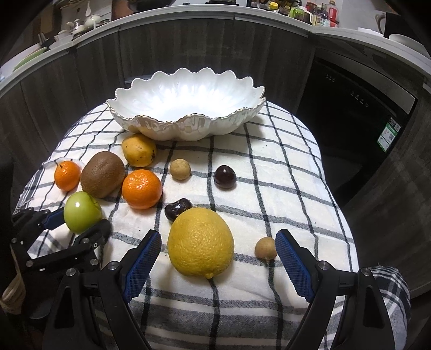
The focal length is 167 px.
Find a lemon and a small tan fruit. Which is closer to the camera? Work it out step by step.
Lemon: at (200, 240), depth ≈ 11.1 cm
Small tan fruit: at (266, 247), depth ≈ 14.4 cm
Comparison: 11.1 < 14.4
Closer to the camera: lemon
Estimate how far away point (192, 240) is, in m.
0.11
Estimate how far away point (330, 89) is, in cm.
46.1
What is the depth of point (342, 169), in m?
0.44
